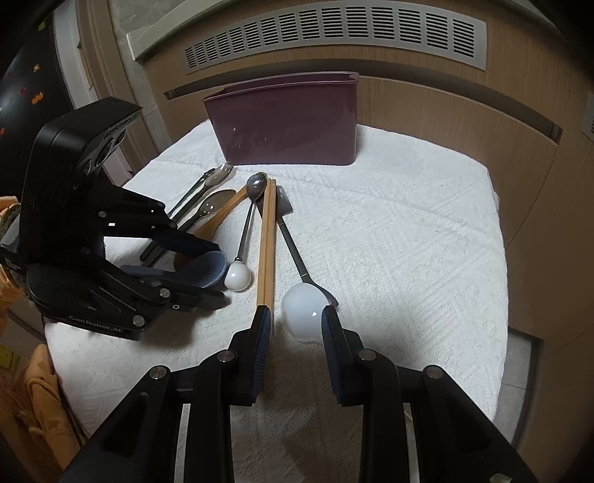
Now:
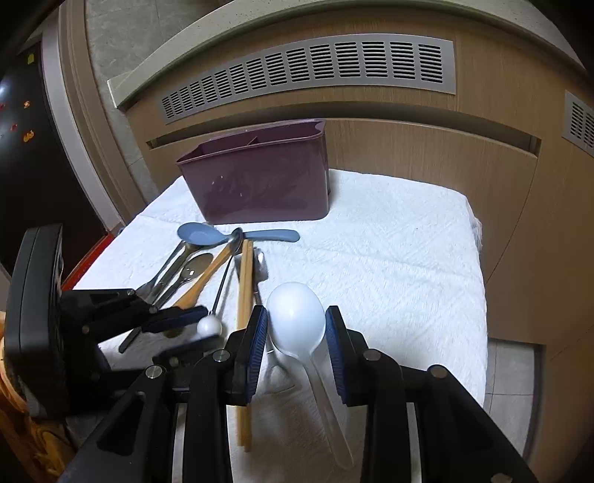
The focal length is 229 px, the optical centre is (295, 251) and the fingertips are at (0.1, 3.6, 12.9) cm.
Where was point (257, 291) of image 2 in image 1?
[281, 223]
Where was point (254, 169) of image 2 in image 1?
[284, 109]
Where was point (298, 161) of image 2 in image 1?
[329, 105]
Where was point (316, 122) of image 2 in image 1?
[348, 73]
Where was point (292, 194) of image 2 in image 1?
[320, 138]
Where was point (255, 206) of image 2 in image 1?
[280, 148]
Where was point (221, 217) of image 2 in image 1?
[243, 158]
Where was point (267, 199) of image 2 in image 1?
[293, 142]
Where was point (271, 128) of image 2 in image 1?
[302, 75]
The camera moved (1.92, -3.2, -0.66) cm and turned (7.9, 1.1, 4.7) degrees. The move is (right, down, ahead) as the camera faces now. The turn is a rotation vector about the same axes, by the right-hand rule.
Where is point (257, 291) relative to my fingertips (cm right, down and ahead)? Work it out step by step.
In image 1: (281, 223)
Lens distortion: small
With the camera's turn undone = (281, 223) rotated by (-7.9, -1.1, -4.7) degrees = (276, 256)
Disparity in y = 256 - 291 = -35 px
Pixels from centre = 256 - 251 = 5 px
Depth = (focal length * move down - pixels from centre * move ahead) / disparity = (229 * (-3.2) - 5 * (-0.66)) / (-35) = (-732.8 - (-3.3)) / (-35) = -729.5 / (-35) = 20.8 cm
Right of the camera = (x - centre x) * depth / focal length = (257 - 295) * 20.8 / 229 = -3.5 cm
Down from the camera = (y - centre y) * depth / focal length = (291 - 251) * 20.8 / 229 = 3.6 cm
From the fingertips = (right, down, depth) - fingertips = (-3.5, 3.6, 20.8) - (0.1, 3.6, 12.9) = (-3.6, 0.0, 7.9) cm
If I closed now, would that point be between the fingertips? no
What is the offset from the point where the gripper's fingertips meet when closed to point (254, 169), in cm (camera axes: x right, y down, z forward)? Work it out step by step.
In image 1: (284, 109)
Lens distortion: too large to triangulate
Depth by eye ≈ 23.6 cm
Right of the camera ≈ -4.4 cm
Down from the camera ≈ -9.0 cm
From the fingertips = (right, down, depth) - fingertips = (-4.4, -9.0, 23.6) - (0.1, 3.6, 12.9) = (-4.5, -12.6, 10.7) cm
If I closed now, would that point be between the fingertips? no
